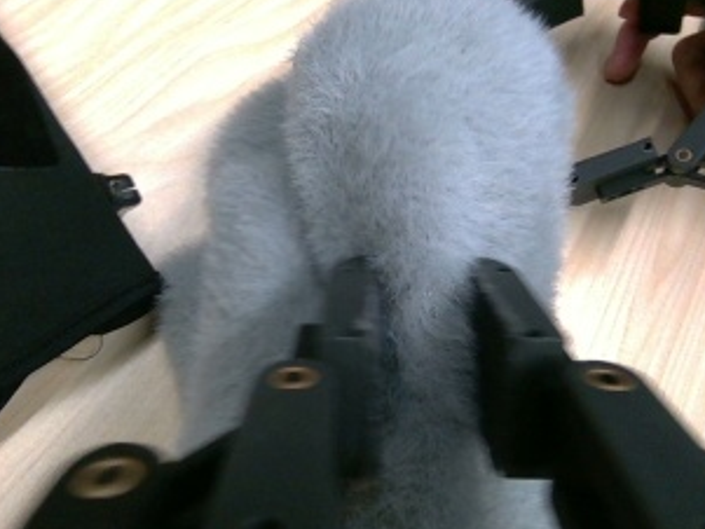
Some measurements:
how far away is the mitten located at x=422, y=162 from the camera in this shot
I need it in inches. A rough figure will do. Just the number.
4

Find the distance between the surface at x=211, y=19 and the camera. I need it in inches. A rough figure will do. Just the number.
8

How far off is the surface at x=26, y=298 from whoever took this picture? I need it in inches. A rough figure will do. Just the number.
5

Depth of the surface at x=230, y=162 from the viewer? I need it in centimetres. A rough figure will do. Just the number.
14

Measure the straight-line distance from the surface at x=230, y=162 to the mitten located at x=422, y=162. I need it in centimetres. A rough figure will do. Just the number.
6

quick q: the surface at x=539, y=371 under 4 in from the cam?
Yes.

